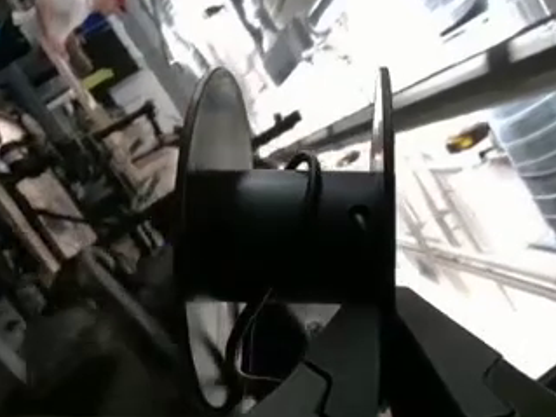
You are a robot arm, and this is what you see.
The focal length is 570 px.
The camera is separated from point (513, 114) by 2574mm.
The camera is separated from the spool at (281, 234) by 123mm.
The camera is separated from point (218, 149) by 139mm.
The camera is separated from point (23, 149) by 2311mm.
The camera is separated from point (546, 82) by 1713mm.
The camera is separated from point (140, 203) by 3406mm.
